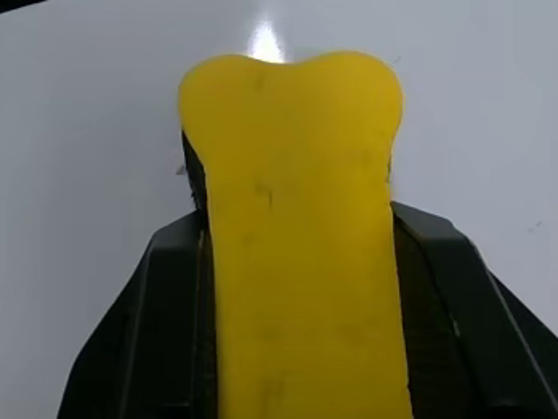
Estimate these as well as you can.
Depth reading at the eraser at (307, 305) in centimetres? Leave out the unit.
8.4
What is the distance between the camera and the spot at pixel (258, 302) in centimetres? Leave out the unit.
8.3
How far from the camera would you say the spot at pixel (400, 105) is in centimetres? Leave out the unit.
9.6
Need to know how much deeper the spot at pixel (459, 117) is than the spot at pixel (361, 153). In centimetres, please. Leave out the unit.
2.8
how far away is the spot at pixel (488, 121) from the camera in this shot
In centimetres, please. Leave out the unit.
12.0
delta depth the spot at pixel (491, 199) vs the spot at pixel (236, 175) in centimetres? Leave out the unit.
2.6
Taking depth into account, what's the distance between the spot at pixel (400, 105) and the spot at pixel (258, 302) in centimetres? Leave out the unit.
3.7
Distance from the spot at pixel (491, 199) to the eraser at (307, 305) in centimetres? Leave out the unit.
5.0
